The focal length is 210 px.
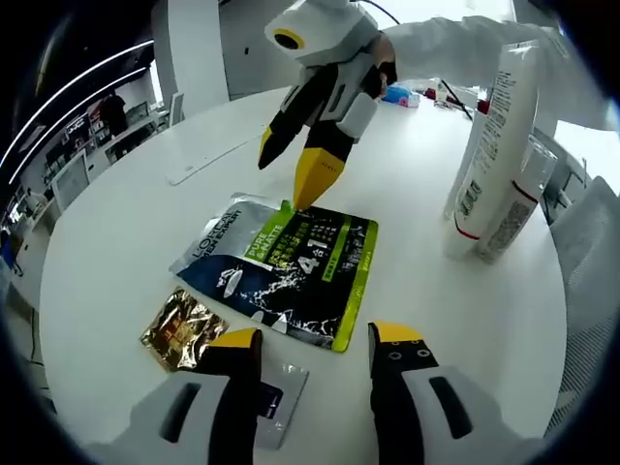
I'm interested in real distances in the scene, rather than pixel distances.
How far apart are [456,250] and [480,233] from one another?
2.8 cm

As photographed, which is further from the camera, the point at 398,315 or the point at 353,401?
the point at 398,315

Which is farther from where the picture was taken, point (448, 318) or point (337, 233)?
point (337, 233)

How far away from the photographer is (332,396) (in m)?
0.092

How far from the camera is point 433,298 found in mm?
131

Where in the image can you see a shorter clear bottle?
(520, 199)

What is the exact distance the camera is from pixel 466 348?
100 millimetres

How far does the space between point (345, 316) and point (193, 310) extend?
11.4 centimetres

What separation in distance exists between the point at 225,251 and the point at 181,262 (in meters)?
0.047

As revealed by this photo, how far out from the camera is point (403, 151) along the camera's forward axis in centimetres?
30.1

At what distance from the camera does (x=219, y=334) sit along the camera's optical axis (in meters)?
0.118

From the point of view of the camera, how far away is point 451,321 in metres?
0.117

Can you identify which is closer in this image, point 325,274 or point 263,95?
point 325,274

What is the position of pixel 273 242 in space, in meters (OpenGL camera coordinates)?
(-0.034, -0.009, -0.172)

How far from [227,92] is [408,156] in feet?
9.540

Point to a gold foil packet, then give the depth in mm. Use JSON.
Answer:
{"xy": [181, 327], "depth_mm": 118}

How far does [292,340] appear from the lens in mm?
118

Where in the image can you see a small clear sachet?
(275, 406)

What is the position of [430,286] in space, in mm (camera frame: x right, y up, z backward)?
(92, -42, -139)

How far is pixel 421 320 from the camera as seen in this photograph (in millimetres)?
121
